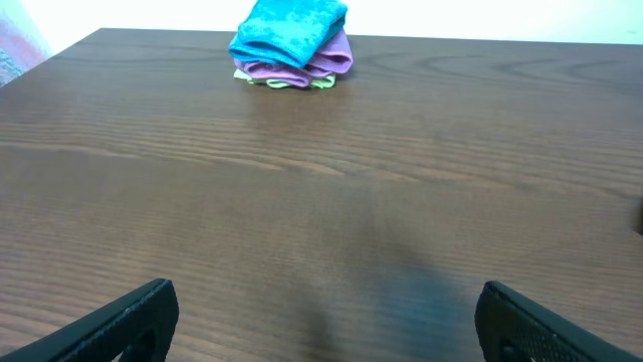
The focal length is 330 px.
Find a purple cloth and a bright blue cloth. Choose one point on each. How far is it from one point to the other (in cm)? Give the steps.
Purple cloth: pixel (332, 60), depth ≈ 42.6 cm
Bright blue cloth: pixel (288, 26), depth ≈ 39.0 cm
Difference across the image ≈ 6.0 cm
Depth difference = 42.6 - 39.0 = 3.6 cm
Total distance = sqrt(difference across the image^2 + depth difference^2) = sqrt(6.0^2 + 3.6^2) = 7.0 cm
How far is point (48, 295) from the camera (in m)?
0.241
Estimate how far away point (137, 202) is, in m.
0.305
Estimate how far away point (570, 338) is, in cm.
6.2
